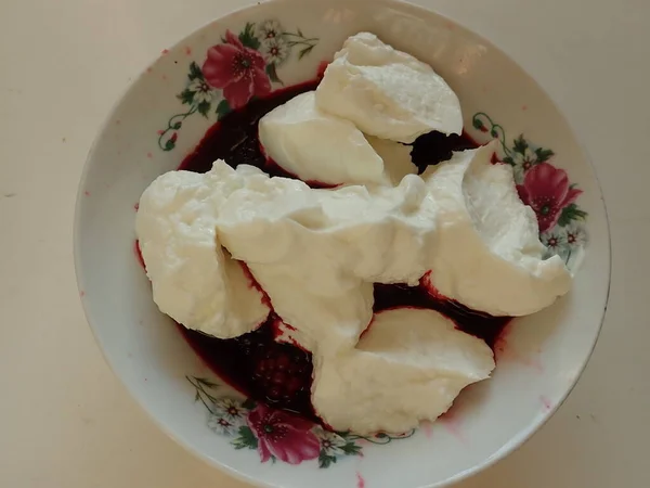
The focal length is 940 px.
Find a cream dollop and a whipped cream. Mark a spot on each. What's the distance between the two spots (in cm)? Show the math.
Cream dollop: pixel (399, 373), depth ≈ 29.4 cm
Whipped cream: pixel (354, 241), depth ≈ 28.3 cm
Offset across the image ≈ 4.4 cm
Depth offset = 29.4 − 28.3 = 1.1 cm
Straight-line distance = √(offset across the image² + depth offset²) = √(4.4² + 1.1²) = 4.5 cm
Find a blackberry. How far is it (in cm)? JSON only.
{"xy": [283, 373], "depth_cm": 30.8}
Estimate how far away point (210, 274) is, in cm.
28.3
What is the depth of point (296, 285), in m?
0.292
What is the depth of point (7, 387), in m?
0.322
